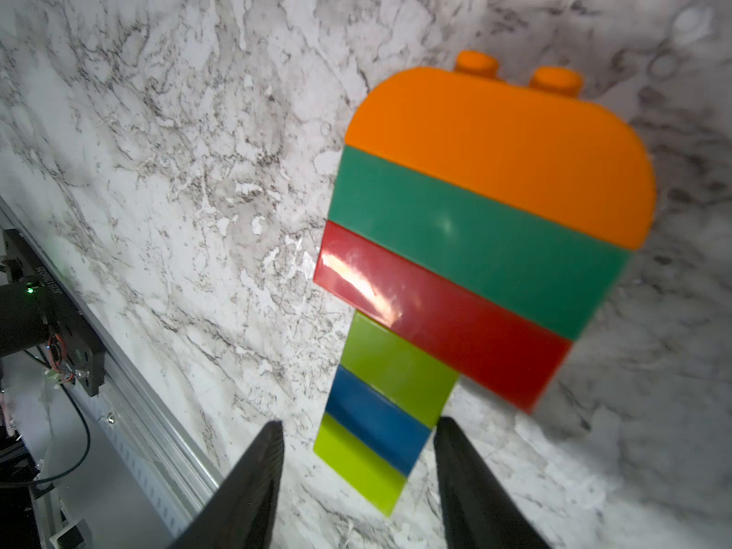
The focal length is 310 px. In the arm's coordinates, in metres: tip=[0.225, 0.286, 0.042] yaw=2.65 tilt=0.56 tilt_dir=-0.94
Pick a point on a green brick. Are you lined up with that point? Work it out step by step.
Green brick: pixel (405, 374)
Where the gripper would land: (373, 420)
Offset right in the image ≈ 0.011 m
Offset up in the image ≈ 0.020 m
Image right, in the arm's axes = (cos(yaw), sin(yaw)) = (cos(2.65), sin(2.65)) = (-0.882, 0.472)
Image up, in the arm's axes = (-sin(yaw), cos(yaw)) = (-0.472, -0.882)
Move = offset right * image right + offset up * image up = 0.011 * (-0.882, 0.472) + 0.020 * (-0.472, -0.882) = (-0.019, -0.012) m
New position = tip + move = (0.225, 0.286) + (-0.019, -0.012) = (0.206, 0.274) m
Length of the move = sqrt((-0.019)^2 + (-0.012)^2) = 0.022 m
Lined up (within 0.02 m)? 0.022 >= 0.02, so no
